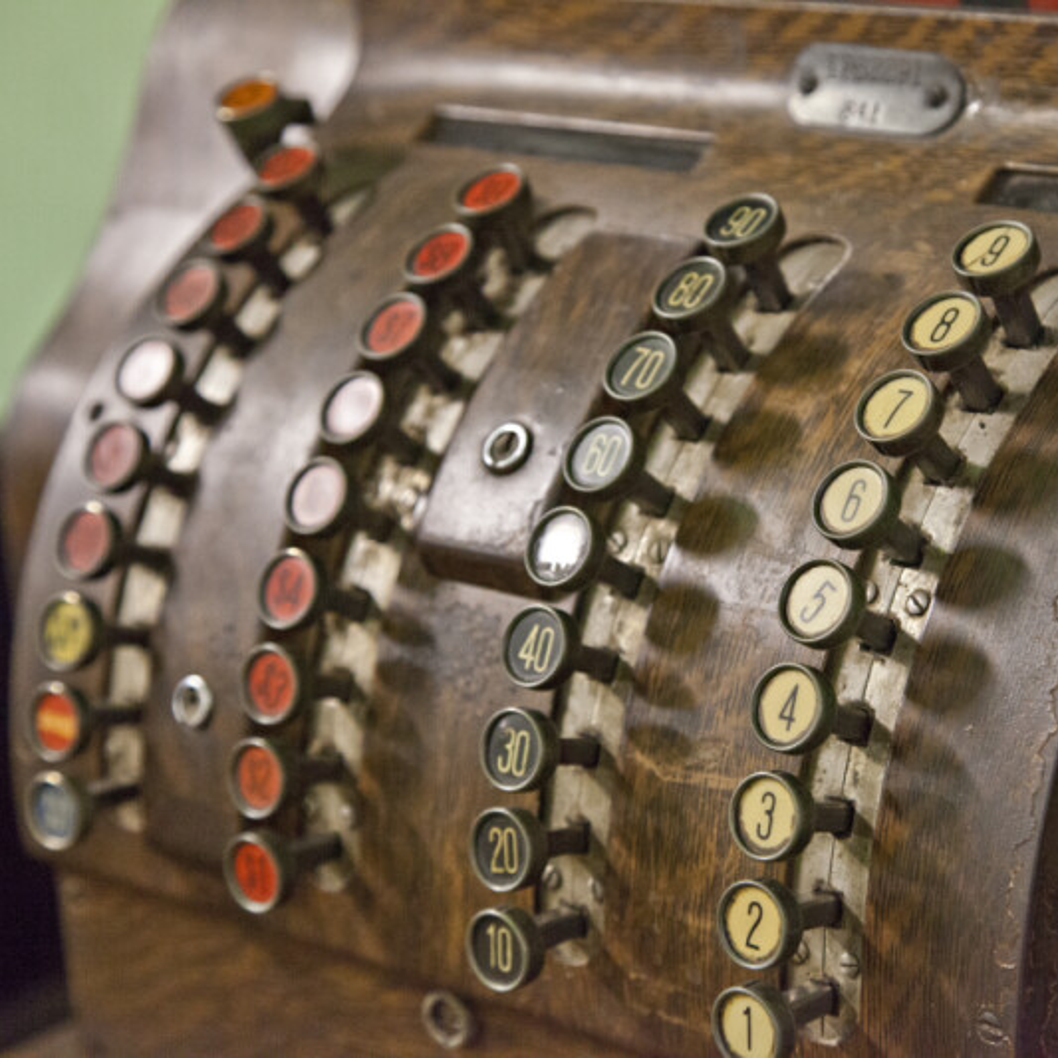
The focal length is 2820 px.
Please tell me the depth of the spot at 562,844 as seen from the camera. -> about 63.9 centimeters
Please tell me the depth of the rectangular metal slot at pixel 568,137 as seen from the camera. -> about 73.9 centimeters
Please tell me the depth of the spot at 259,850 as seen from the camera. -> about 68.5 centimeters
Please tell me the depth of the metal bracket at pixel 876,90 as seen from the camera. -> about 69.2 centimeters
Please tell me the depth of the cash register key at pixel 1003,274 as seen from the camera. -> about 59.8 centimeters
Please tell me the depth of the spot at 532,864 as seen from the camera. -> about 62.9 centimeters
